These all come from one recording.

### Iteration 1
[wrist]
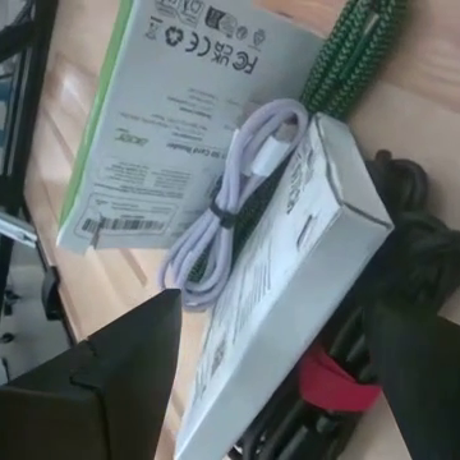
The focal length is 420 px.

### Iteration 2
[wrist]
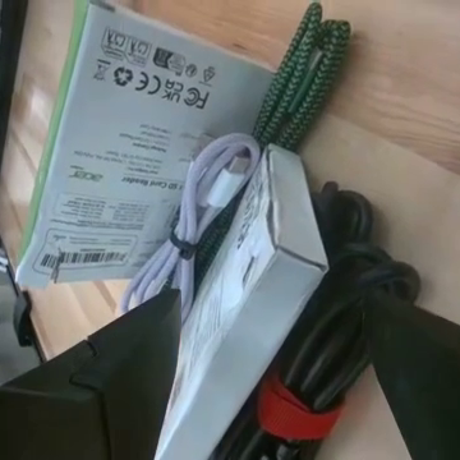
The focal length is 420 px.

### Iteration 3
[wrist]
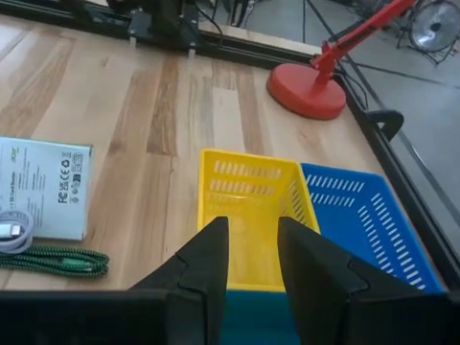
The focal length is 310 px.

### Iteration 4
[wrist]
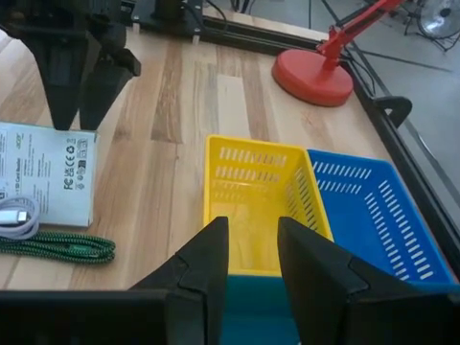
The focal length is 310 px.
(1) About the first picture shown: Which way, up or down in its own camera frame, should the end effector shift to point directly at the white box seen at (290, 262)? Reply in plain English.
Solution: From the wrist cam's viewpoint, getting the tool on the white box seen at (290, 262) means going up.
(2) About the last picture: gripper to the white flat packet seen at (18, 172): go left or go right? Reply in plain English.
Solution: Relative to the gripper, the white flat packet seen at (18, 172) is on the left.
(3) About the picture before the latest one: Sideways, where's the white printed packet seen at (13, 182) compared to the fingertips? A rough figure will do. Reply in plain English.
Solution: The lateral offset of the white printed packet seen at (13, 182) from the gripper fingertips is 19 centimeters to the left.
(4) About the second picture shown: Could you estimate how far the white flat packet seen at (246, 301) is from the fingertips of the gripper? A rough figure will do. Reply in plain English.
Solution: The white flat packet seen at (246, 301) is located 1 centimeter from the end effector's fingertips.
